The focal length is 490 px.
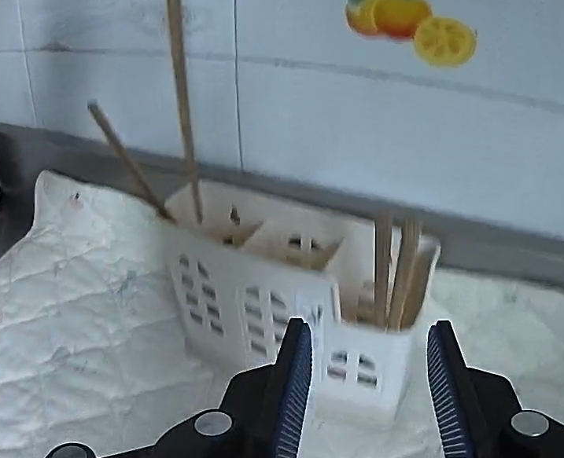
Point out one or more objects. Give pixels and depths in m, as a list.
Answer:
- white quilted mat (12, 386): 0.379 m
- tiled wall (445, 111): 0.341 m
- holder (248, 292): 0.320 m

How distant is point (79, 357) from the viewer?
1.351 feet

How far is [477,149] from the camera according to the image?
0.34 metres

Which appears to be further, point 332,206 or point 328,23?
point 332,206

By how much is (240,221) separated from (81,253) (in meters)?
0.27

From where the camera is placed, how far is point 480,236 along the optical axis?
367mm

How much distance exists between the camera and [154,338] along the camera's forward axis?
17.05 inches

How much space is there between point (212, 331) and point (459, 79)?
268 mm

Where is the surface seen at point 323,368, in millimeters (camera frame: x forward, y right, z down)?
(330, 27, 98)

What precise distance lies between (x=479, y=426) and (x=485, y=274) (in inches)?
12.52

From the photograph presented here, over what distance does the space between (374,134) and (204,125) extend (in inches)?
6.63

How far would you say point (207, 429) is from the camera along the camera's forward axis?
0.260 ft

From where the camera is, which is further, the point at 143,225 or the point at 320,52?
the point at 143,225

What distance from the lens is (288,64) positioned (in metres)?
0.38

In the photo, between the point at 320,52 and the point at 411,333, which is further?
the point at 320,52

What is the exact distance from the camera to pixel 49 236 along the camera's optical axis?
56.7 cm

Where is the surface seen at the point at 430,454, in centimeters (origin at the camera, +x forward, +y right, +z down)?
(31.9, 10.4, 16.9)

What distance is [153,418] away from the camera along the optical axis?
360 mm
